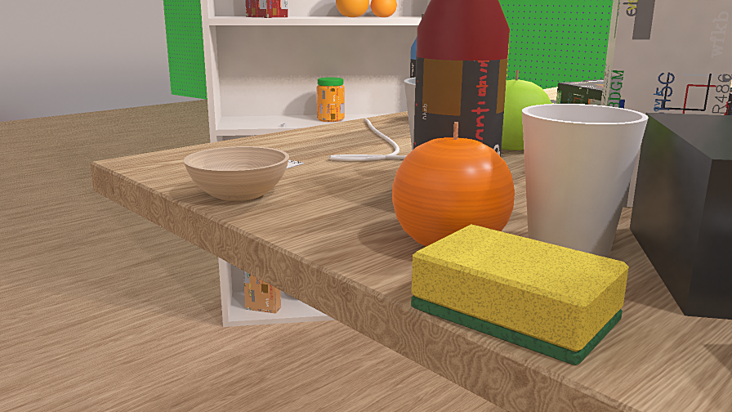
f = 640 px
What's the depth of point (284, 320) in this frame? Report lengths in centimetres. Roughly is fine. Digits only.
167

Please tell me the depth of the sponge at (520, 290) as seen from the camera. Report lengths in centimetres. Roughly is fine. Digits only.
28

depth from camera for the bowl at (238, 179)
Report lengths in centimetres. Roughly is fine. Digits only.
46

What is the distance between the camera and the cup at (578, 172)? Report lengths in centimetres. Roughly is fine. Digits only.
36

